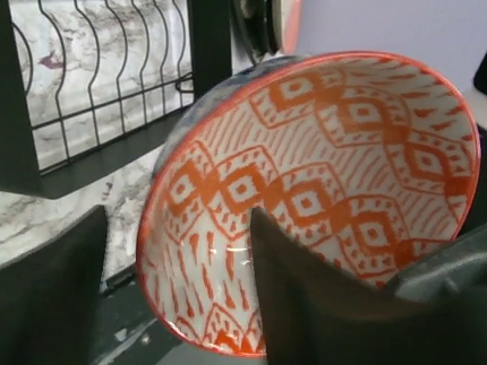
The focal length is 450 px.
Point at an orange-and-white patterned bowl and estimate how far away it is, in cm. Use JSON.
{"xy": [355, 145], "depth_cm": 16.6}
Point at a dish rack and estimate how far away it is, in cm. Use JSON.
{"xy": [102, 18], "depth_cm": 39.7}
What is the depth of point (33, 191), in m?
0.260
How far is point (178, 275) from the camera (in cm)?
15.6
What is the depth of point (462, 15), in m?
0.716
